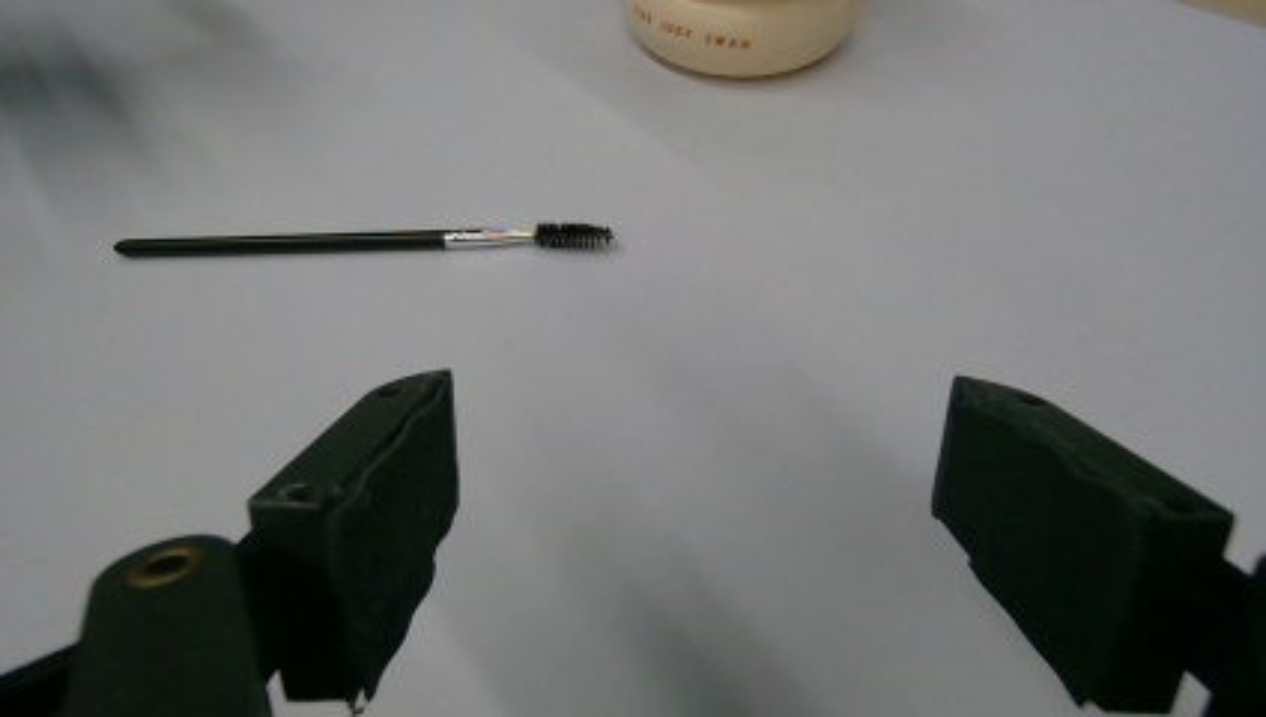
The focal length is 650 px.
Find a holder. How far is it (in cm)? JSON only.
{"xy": [741, 34], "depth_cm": 24.6}
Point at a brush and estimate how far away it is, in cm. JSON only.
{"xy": [359, 237], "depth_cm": 22.0}
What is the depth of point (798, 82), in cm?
26.3
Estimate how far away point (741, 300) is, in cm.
19.9
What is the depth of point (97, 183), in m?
0.251
